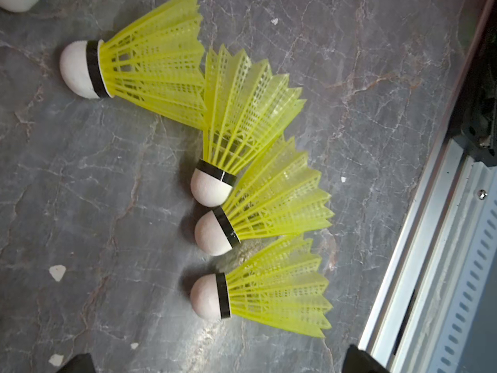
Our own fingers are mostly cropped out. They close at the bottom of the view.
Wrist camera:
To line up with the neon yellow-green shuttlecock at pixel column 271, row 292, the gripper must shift right.
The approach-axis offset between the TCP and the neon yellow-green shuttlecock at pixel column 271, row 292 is 57 millimeters.
